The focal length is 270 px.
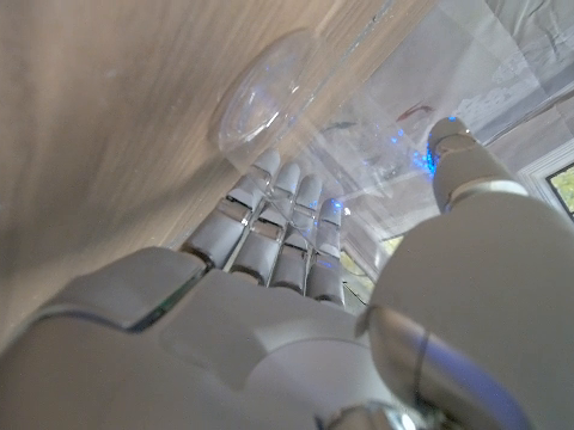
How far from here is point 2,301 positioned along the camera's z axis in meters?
0.105

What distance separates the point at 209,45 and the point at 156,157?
0.045 m

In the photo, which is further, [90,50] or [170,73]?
[170,73]

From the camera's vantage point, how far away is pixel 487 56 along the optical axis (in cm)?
35.8

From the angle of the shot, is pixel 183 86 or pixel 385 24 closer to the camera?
pixel 183 86

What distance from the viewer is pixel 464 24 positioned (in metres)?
0.358

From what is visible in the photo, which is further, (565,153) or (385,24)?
(565,153)

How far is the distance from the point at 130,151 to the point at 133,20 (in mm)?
43

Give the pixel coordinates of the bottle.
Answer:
(319, 109)

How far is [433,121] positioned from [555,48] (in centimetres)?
16.0

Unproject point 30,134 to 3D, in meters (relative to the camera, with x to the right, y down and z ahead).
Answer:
(-0.052, -0.015, 0.060)

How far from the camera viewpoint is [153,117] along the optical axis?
86mm

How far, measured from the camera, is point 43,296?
0.129 metres

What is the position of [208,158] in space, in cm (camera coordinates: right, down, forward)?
(-4.2, -2.8, 15.1)

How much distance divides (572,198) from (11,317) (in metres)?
0.607

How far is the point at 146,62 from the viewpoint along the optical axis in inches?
2.65

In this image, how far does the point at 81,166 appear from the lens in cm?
7.9

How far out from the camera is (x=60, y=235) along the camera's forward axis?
10.0cm
